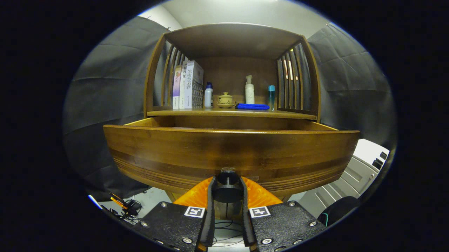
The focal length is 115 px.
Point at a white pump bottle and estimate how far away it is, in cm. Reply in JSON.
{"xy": [249, 90], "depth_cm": 51.7}
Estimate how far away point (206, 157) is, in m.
0.144
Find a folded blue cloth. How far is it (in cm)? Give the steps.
Pixel: (252, 106)
Edges: (235, 106), (269, 108)
Apparent size = √((269 - 235)² + (108 - 106)²) = 34 px
Physical size ≈ 13.9 cm
Distance from the camera = focal length × physical size / apparent size = 115 × 13.9 / 34 = 47.0 cm
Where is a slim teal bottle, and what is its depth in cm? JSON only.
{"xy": [272, 96], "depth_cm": 51.2}
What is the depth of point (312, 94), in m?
0.276
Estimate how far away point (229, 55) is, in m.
0.530
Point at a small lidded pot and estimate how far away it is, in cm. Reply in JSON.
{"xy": [224, 100], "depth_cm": 50.0}
